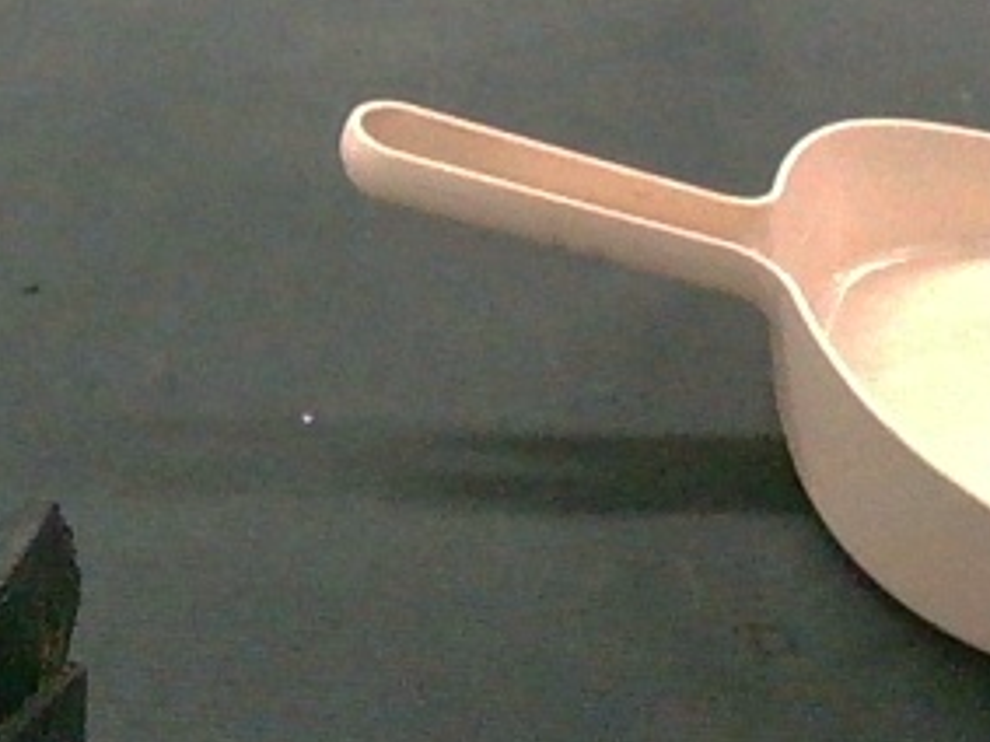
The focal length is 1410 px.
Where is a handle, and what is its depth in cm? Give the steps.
Position in the image: (414, 159)
Edge pixels: (345, 138), (756, 252)
Span in pixels = √((756 - 345)² + (252 - 138)²) = 427 px
Actual span ≈ 11.2 cm
Depth = focal length · actual span / span in pixels = 1410 · 11.2 / 427 = 37.0 cm
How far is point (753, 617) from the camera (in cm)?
35.6
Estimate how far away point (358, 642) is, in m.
0.344
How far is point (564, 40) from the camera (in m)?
0.671
